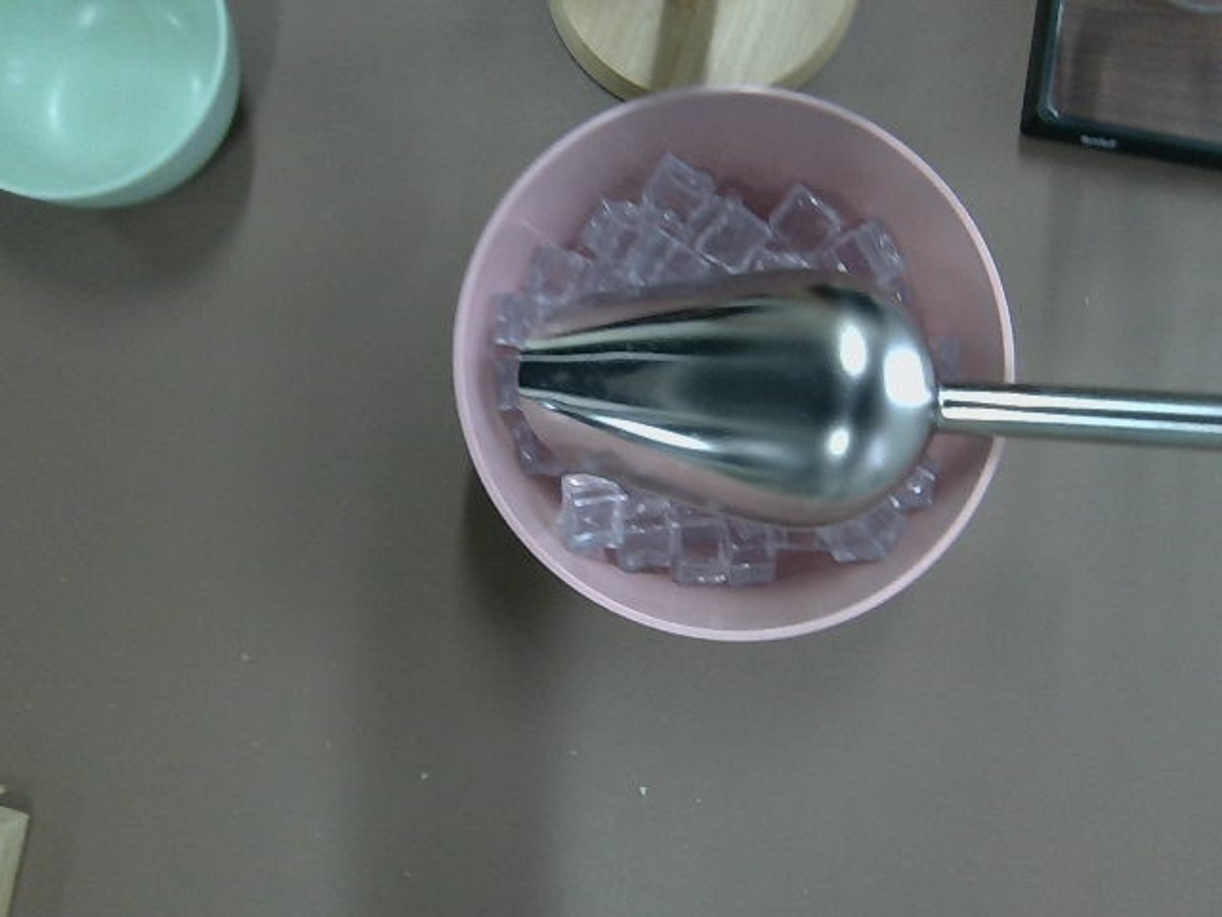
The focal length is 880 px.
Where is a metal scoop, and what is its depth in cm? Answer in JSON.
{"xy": [766, 396], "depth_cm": 29.9}
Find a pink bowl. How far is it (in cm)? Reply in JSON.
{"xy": [766, 142], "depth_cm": 34.4}
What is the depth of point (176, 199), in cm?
42.0
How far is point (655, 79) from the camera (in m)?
0.411
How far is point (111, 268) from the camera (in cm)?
41.7
